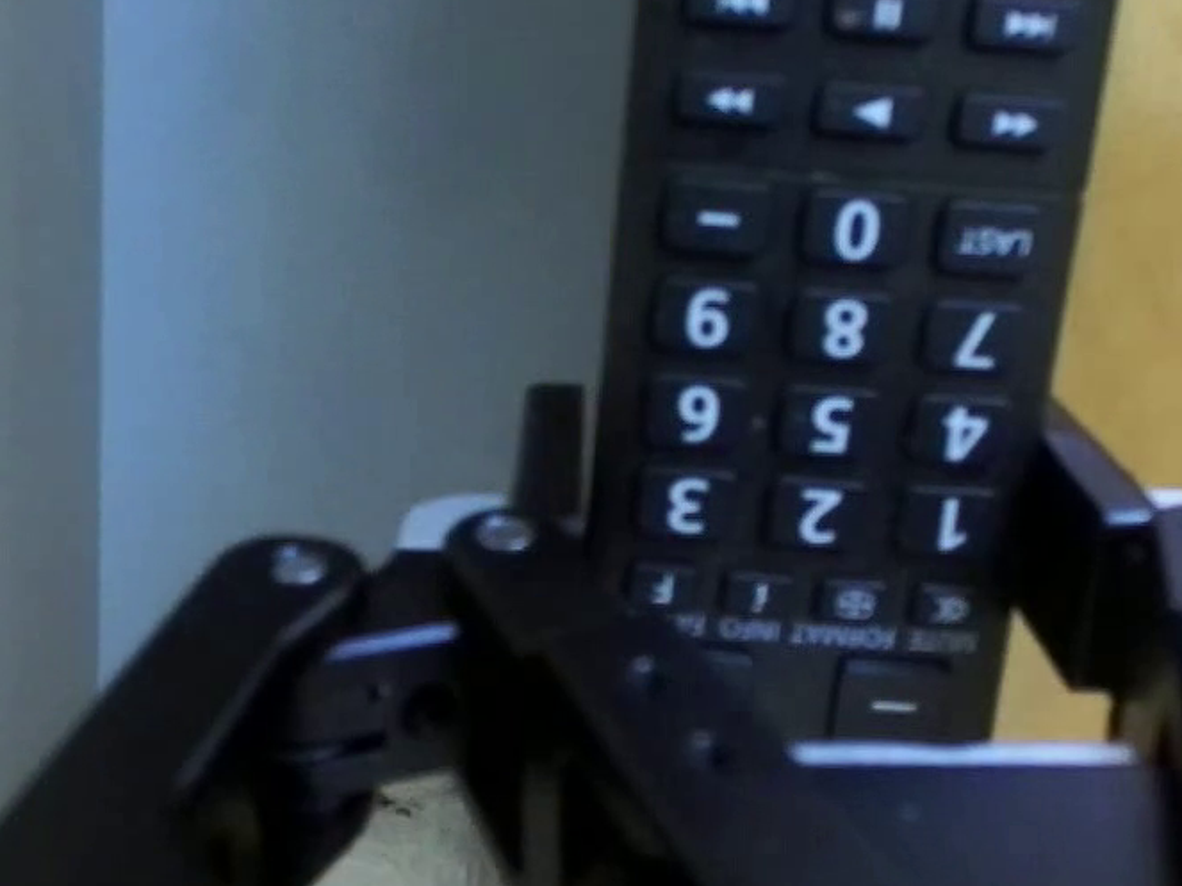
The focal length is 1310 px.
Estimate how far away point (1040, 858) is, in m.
0.087
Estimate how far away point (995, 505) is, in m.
0.145
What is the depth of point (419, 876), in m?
0.405
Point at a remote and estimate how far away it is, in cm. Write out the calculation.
Location: (865, 168)
Edges: (620, 176), (1077, 224)
Span in the image = sqrt((1077 - 620)^2 + (224 - 176)^2) = 460 px
True span ≈ 4.9 cm
Depth = focal length * true span / span in the image = 1310 * 4.9 / 460 = 14.0 cm
